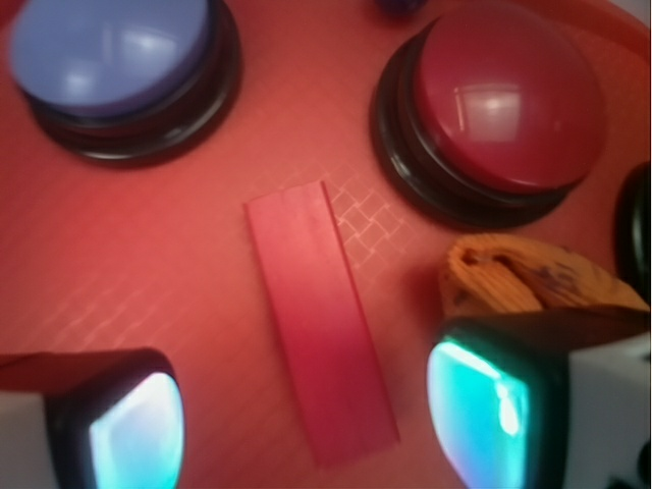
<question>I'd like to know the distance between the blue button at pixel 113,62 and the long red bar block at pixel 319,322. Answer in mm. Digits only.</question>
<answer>106</answer>
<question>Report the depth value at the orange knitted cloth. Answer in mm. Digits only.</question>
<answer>89</answer>
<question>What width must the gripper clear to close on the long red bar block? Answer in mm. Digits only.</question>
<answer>28</answer>
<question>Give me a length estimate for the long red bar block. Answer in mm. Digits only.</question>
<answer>92</answer>
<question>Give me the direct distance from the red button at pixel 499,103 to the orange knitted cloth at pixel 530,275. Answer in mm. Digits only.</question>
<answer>56</answer>
